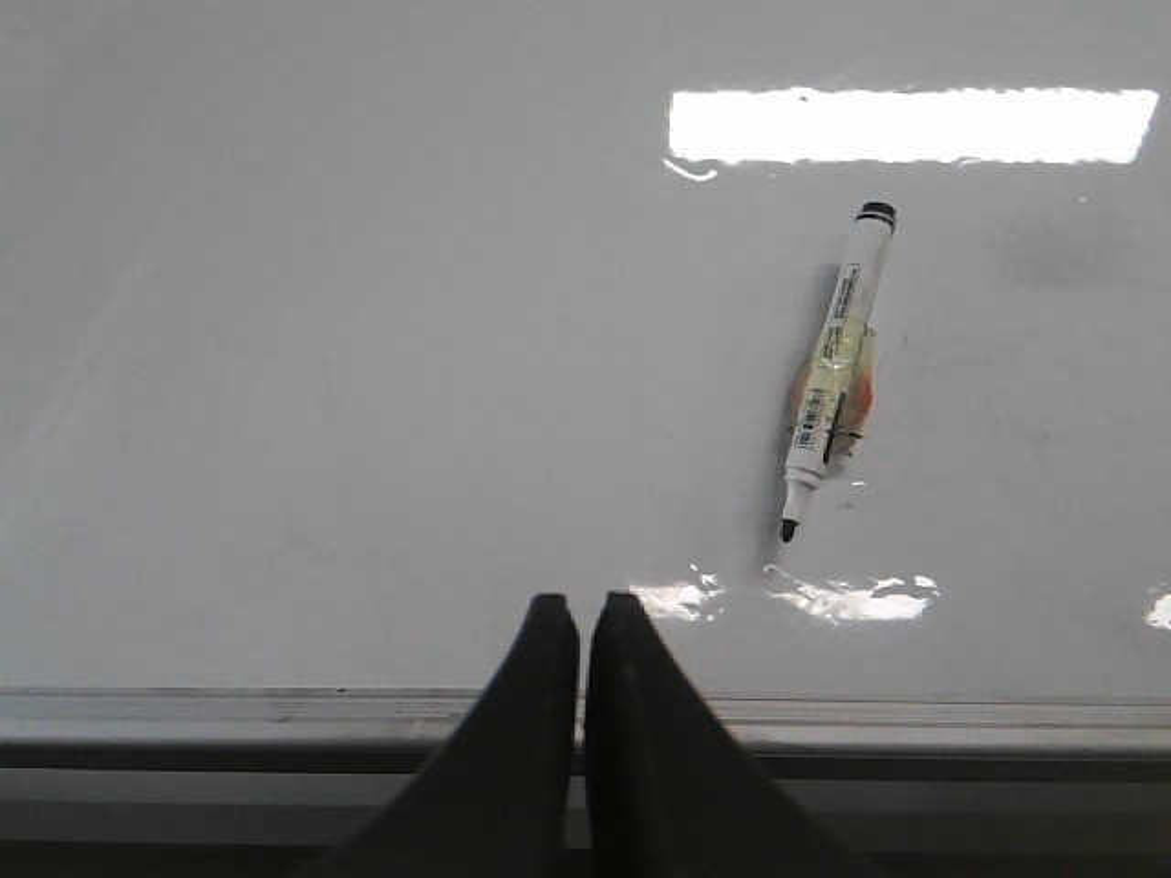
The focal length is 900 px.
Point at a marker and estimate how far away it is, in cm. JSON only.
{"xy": [835, 357], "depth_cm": 34.0}
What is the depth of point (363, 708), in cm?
32.3
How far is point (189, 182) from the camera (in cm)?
38.5
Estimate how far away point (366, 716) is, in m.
0.322
